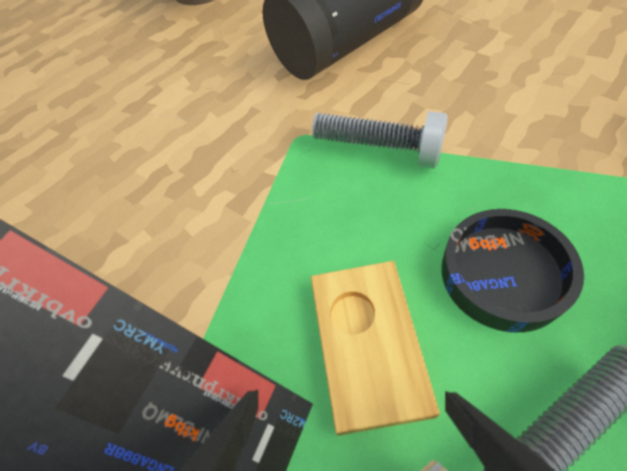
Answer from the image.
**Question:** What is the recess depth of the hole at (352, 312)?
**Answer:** About 0.6 centimetres

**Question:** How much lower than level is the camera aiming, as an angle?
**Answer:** About 57°

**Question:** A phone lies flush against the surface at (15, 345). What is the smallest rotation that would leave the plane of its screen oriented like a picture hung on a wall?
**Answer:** About 39°

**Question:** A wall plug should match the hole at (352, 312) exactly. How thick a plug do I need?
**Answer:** About 2.0 centimetres

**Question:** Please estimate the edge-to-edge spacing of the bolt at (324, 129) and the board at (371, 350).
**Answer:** About 6.3 centimetres

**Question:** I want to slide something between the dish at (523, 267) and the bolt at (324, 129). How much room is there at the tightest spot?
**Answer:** About 3.7 centimetres

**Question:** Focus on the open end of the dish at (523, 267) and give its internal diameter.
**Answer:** About 4.9 centimetres

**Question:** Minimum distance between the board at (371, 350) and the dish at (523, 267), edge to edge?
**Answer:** About 2.2 centimetres

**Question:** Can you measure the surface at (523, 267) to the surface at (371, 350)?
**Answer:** About 8.5 centimetres

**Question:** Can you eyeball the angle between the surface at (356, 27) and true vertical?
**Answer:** About 3°

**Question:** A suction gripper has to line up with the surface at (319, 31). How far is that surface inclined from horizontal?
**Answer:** About 66°

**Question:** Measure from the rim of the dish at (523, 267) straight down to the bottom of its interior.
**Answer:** About 1.1 centimetres

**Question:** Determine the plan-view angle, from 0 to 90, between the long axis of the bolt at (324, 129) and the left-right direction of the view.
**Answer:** About 17°

